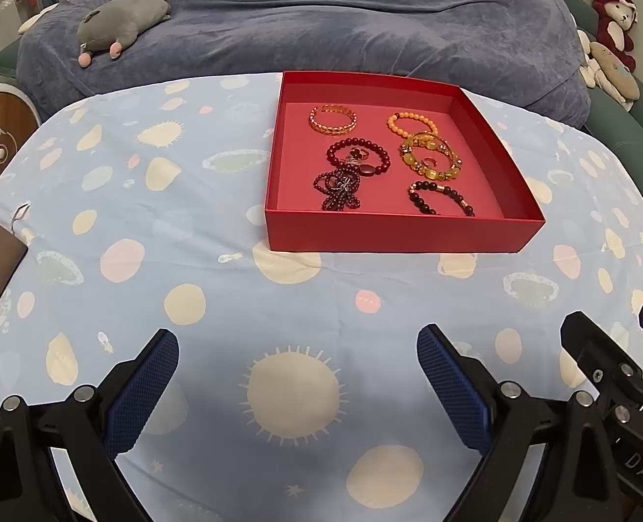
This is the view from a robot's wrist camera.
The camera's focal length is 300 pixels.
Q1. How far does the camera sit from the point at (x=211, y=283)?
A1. Roughly 222 millimetres

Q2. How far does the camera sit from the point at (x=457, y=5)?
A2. Roughly 795 millimetres

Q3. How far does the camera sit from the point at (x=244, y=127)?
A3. Roughly 329 millimetres

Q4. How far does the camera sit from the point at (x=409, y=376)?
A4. Roughly 195 millimetres

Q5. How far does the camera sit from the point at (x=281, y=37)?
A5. Roughly 676 millimetres

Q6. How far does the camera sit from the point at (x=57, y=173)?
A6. Roughly 284 millimetres

